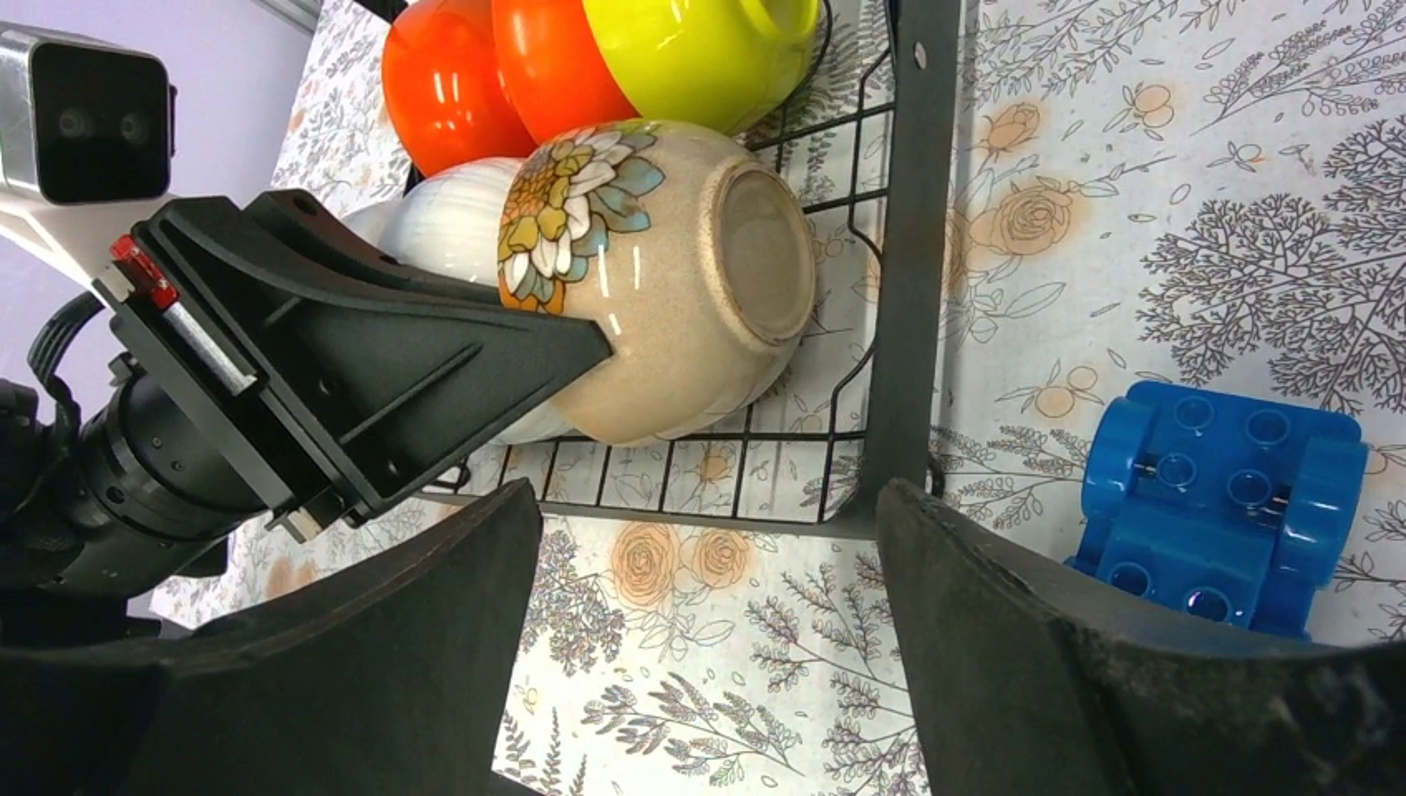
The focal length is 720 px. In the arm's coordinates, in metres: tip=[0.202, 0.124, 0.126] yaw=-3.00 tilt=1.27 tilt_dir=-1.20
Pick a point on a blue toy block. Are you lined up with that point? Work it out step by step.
Blue toy block: at (1222, 473)
Spot straight below the gripper: (931, 550)
Gap right in the picture ≈ 0.085 m
Gap up in the picture ≈ 0.010 m
Picture right, in the arm's axes = (cos(yaw), sin(yaw)) = (cos(-3.00), sin(-3.00)) = (-0.990, -0.141)
Picture up, in the arm's axes = (-sin(yaw), cos(yaw)) = (0.141, -0.990)
Move = gap right × picture right + gap up × picture up = 0.085 × (-0.990, -0.141) + 0.010 × (0.141, -0.990) = (-0.083, -0.022) m
Target = tip + move = (0.202, 0.124) + (-0.083, -0.022) = (0.119, 0.102) m
Distance to move = √((-0.083)² + (-0.022)²) = 0.086 m
Lined up (within 0.02 m)? 0.086 ≥ 0.02, so no
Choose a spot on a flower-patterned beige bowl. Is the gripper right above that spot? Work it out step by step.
Flower-patterned beige bowl: at (652, 236)
Spot straight below the gripper: (931, 550)
Gap right in the picture ≈ -0.031 m
Gap up in the picture ≈ 0.081 m
Picture right, in the arm's axes = (cos(yaw), sin(yaw)) = (cos(-3.00), sin(-3.00)) = (-0.990, -0.141)
Picture up, in the arm's axes = (-sin(yaw), cos(yaw)) = (0.141, -0.990)
Move = gap right × picture right + gap up × picture up = -0.031 × (-0.990, -0.141) + 0.081 × (0.141, -0.990) = (0.042, -0.076) m
Target = tip + move = (0.202, 0.124) + (0.042, -0.076) = (0.244, 0.048) m
Distance to move = √(0.042² + (-0.076)²) = 0.087 m
Lined up (within 0.02 m)? 0.087 ≥ 0.02, so no
